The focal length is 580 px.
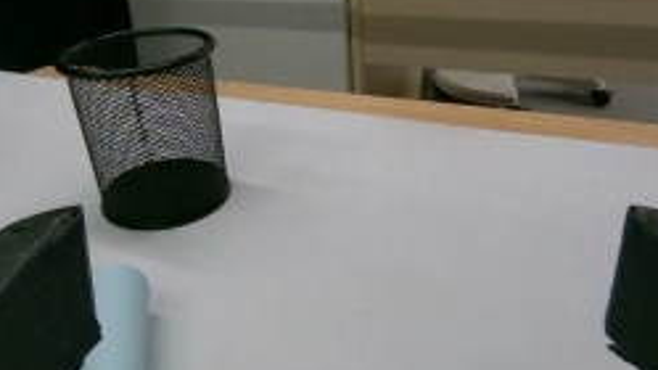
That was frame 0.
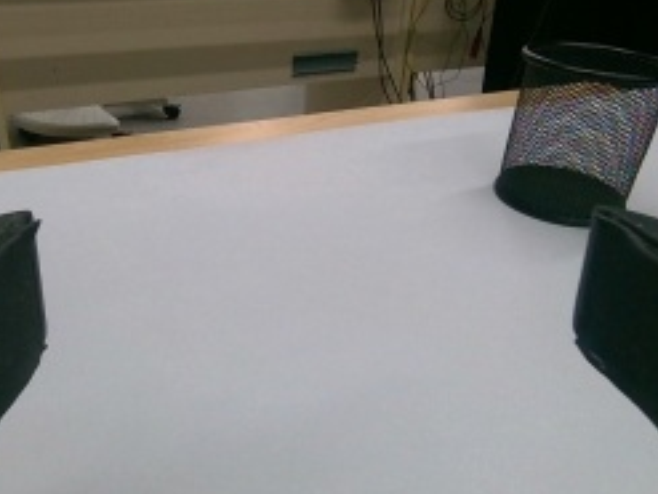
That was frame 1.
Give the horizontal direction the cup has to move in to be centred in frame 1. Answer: left
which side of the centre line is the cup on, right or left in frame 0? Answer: left
